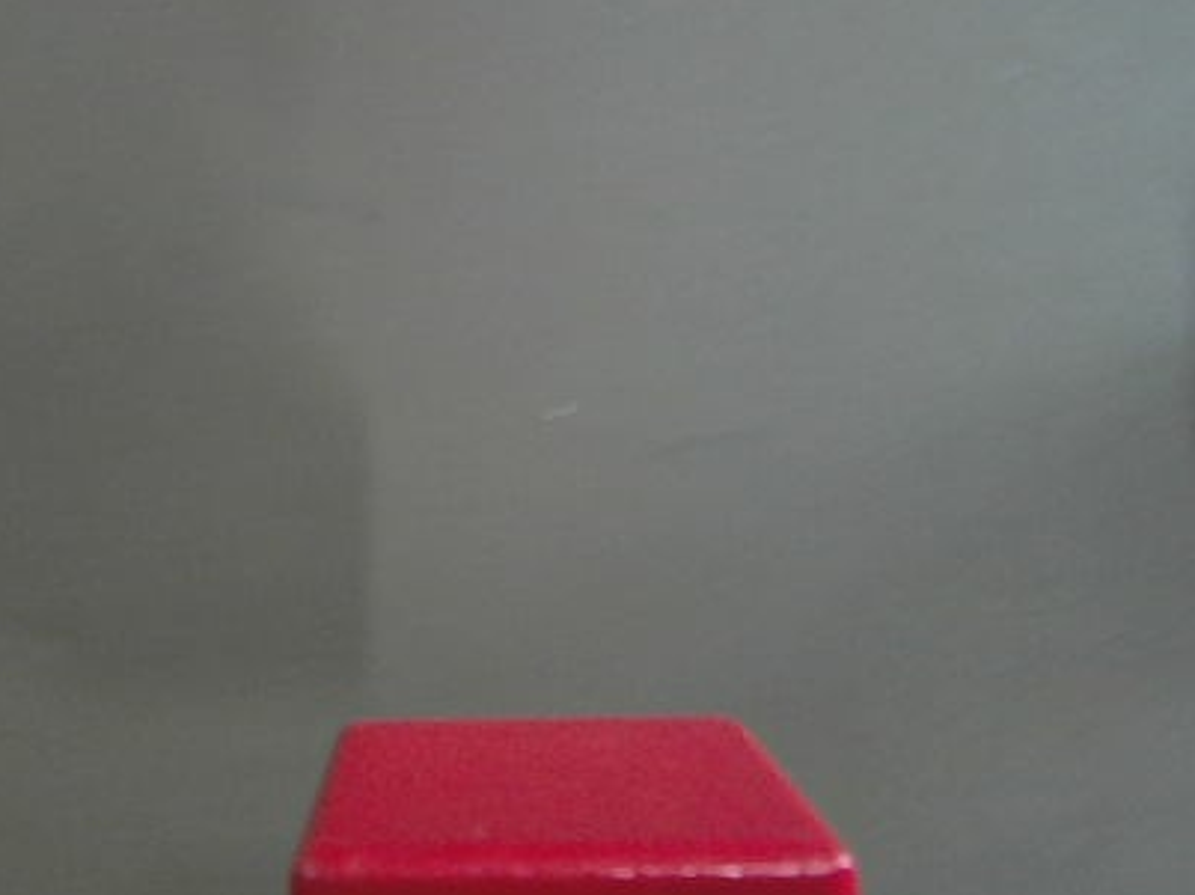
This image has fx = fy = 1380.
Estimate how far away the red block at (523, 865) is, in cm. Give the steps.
True size: about 5.2 cm
Endpoints: (295, 865), (851, 865)
Apparent size = 851 - 295 = 556 px
Distance from the camera = focal length * true size / apparent size = 1380 * 5.2 / 556 = 12.9 cm
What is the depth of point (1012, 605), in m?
0.26
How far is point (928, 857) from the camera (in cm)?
25.4
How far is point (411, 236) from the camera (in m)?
0.25
